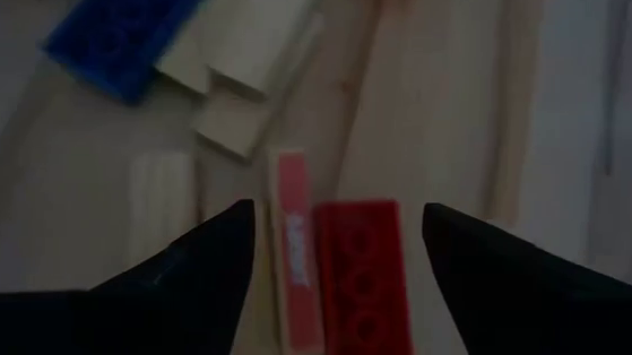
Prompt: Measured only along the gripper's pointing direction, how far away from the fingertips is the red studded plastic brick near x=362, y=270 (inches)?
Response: Close to 0.5 inches.

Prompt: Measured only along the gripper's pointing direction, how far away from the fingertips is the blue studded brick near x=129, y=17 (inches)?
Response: Close to 2.2 inches.

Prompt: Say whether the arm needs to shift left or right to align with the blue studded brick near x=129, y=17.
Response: left

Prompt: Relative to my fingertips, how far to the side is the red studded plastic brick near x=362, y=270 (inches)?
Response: 0.4 inches right or so.

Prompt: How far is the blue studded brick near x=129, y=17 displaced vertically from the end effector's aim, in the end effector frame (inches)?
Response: Moving 2.2 inches up aligns it.

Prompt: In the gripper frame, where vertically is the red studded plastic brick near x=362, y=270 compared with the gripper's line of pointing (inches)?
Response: Moving 1.1 inches down aligns it.

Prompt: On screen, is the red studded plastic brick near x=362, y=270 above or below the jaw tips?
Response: In the picture, the red studded plastic brick near x=362, y=270 is below the jaw tips.

